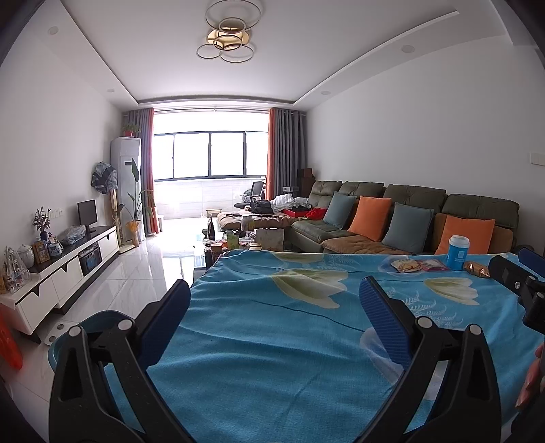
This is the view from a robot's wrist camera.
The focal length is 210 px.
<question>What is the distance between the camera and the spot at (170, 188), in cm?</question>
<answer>406.7 cm</answer>
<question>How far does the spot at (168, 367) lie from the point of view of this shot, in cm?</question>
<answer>14.5 cm</answer>
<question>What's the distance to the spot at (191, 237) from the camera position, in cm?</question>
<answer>313.6 cm</answer>
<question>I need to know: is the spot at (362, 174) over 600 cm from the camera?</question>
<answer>No</answer>
